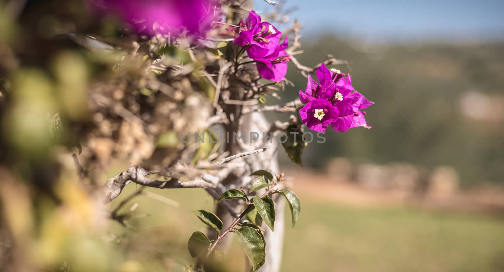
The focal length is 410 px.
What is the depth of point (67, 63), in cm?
21.3
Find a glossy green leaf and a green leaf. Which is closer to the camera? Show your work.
Glossy green leaf: pixel (292, 203), depth ≈ 36.7 cm
Green leaf: pixel (294, 144), depth ≈ 41.8 cm
Comparison: 36.7 < 41.8
Closer: glossy green leaf
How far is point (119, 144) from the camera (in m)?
0.48
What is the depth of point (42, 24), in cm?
22.3
